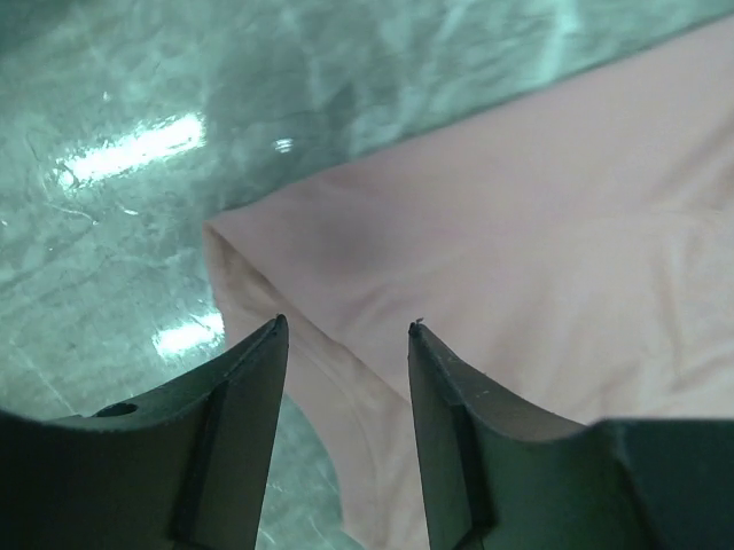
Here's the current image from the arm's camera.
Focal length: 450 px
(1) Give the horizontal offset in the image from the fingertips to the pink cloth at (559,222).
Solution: It comes to 10.9 cm right.
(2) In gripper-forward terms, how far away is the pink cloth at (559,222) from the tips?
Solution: The pink cloth at (559,222): 9.6 cm.
